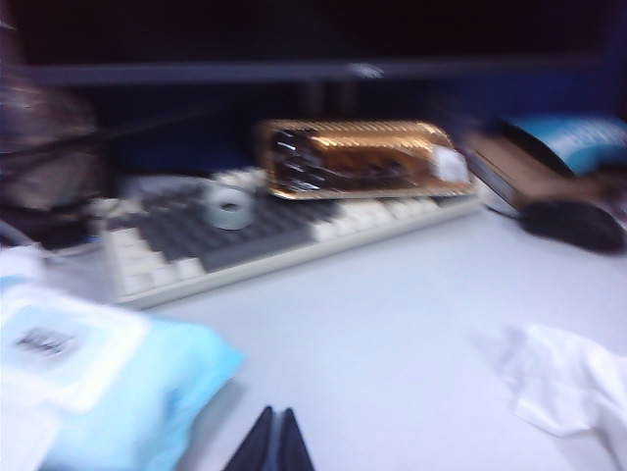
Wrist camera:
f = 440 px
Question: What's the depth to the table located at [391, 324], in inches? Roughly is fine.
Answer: approximately 16 in

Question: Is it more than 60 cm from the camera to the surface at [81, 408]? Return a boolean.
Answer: false

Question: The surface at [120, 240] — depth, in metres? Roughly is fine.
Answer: approximately 0.43 m

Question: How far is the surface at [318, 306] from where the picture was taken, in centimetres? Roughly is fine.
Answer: approximately 43 cm

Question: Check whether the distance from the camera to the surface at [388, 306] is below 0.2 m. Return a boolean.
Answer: false

